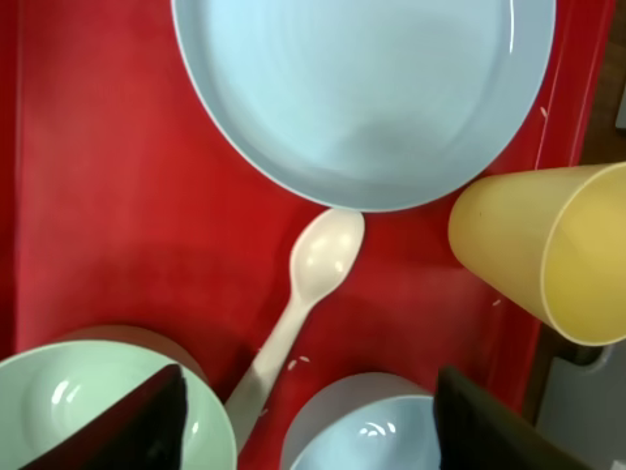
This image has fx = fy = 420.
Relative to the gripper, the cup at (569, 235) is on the right.
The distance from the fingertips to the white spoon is five inches.
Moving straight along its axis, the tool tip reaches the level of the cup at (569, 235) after five inches.
